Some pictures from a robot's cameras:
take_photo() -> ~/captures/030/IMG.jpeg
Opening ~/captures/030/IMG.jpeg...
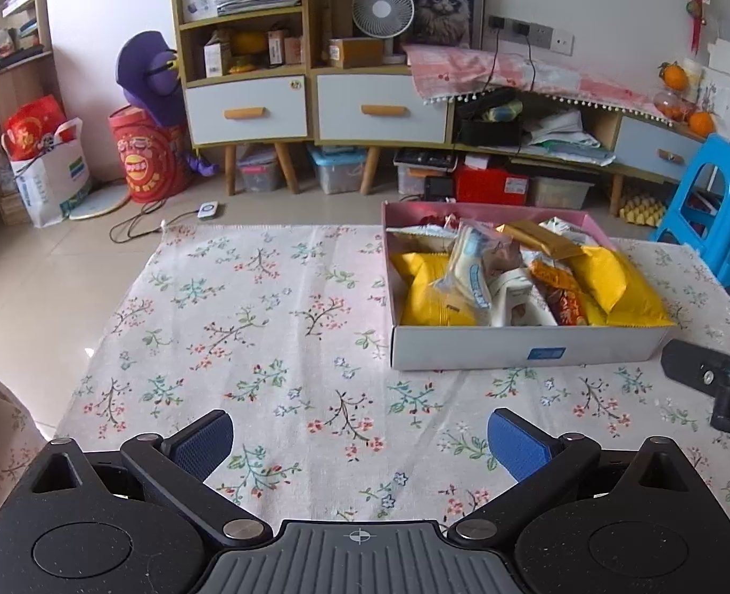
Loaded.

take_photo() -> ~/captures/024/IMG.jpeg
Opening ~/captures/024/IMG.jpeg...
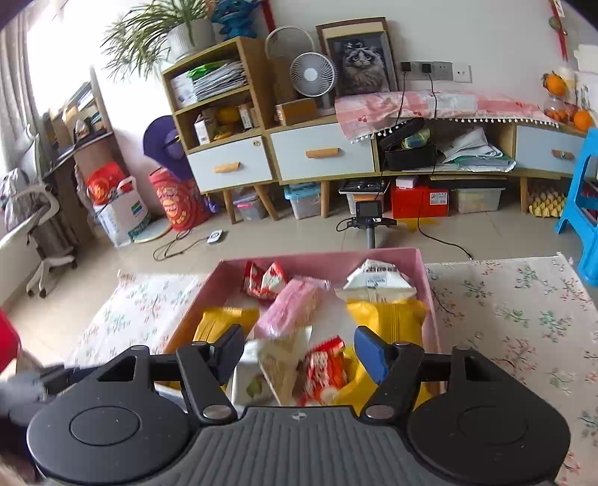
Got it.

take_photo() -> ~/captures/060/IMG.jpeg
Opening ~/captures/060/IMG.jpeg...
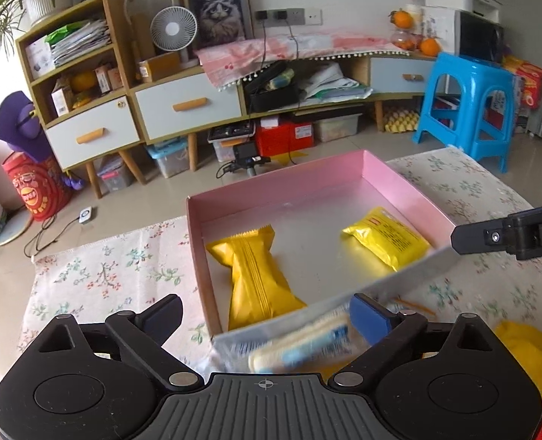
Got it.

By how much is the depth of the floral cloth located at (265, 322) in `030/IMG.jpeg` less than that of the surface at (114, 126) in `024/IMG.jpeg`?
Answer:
98.9 cm
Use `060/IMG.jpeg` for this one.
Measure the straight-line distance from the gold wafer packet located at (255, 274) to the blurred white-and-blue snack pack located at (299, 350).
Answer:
approximately 7.5 cm
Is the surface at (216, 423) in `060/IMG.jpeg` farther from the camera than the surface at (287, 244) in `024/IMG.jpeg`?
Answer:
no
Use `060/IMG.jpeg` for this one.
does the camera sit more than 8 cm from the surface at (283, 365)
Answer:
yes
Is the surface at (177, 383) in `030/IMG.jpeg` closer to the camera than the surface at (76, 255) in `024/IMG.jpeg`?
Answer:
yes
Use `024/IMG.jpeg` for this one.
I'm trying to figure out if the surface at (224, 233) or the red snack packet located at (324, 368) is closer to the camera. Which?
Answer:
the red snack packet located at (324, 368)
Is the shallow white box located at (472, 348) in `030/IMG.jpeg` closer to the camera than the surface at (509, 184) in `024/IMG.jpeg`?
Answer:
yes
